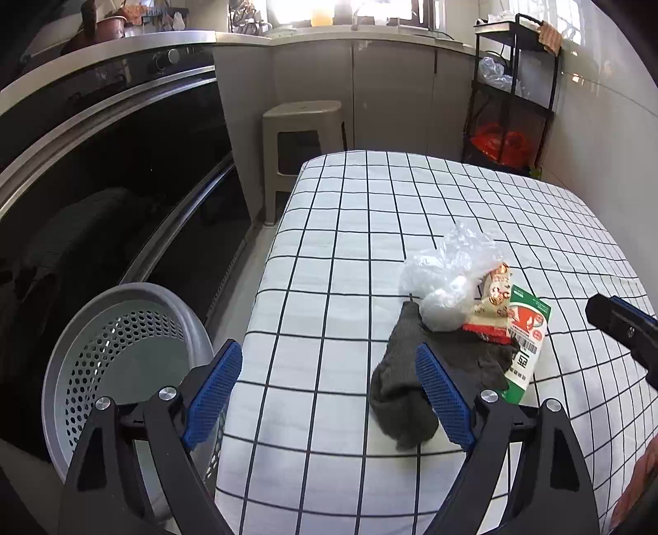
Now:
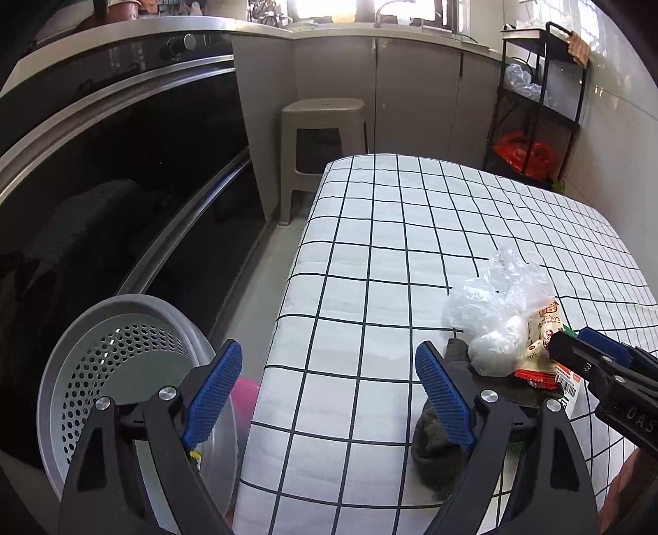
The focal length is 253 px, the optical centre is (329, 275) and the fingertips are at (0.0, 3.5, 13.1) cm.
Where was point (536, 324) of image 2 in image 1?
[486, 286]
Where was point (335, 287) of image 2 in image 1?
[305, 266]
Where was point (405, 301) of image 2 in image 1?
[366, 273]
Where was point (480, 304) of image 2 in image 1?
[427, 269]
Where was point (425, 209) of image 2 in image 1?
[389, 197]
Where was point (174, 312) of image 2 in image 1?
[172, 296]
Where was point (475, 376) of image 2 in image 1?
[427, 332]
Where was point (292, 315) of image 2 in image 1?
[267, 289]
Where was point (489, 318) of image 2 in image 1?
[435, 279]
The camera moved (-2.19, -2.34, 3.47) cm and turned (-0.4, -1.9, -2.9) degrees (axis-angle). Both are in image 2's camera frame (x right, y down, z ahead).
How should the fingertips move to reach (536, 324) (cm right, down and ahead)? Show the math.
In image 1: (486, 286)
Lens distortion: too large to triangulate
Estimated depth ≈ 13.6 cm
Right of the camera ≈ 15.1 cm
Down from the camera ≈ 3.6 cm
From the fingertips = (right, down, depth) − fingertips = (15.1, 3.6, 13.6) − (0.0, 3.5, 13.1) = (15.1, 0.1, 0.5) cm
If I closed now, would that point be between the fingertips? no
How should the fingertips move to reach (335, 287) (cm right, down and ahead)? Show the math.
In image 1: (305, 266)
Lens distortion: small
Corrected for the turn = (305, 266) rotated by (0.4, 1.9, 2.9) degrees = (314, 263)
Shift in y = 263 − 287 = -24 px
Pixels from centre = 263 − 275 = -12 px
Depth = (focal length × move down − pixels from centre × move ahead) ÷ shift = (253 × (-2.34) − (-12) × 3.47) ÷ (-24) = (-592.02 − (-41.64)) ÷ (-24) = -550.38 ÷ (-24) = 22.9 cm
Right of the camera = (x − centre x) × depth ÷ focal length = (335 − 329) × 22.9 ÷ 253 = 0.5 cm
Down from the camera = (y − centre y) × depth ÷ focal length = (287 − 275) × 22.9 ÷ 253 = 1.1 cm
From the fingertips = (right, down, depth) − fingertips = (0.5, 1.1, 22.9) − (0.0, 3.5, 13.1) = (0.5, -2.4, 9.8) cm
If I closed now, would that point be between the fingertips? no
